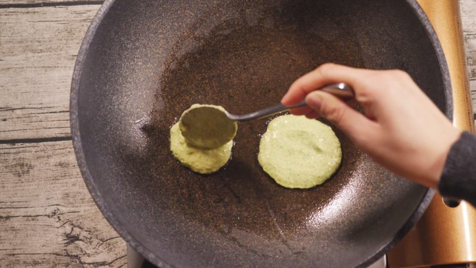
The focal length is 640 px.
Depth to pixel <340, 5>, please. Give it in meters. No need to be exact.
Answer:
Around 0.58 meters.
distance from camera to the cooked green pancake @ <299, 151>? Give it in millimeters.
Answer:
Around 608 millimeters.
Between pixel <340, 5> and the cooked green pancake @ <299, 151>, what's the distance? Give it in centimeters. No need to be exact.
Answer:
Around 14 centimeters.
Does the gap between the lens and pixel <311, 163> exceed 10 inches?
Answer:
Yep.
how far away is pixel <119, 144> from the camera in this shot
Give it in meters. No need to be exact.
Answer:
Around 0.56 meters.
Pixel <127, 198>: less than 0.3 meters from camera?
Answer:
Nope.
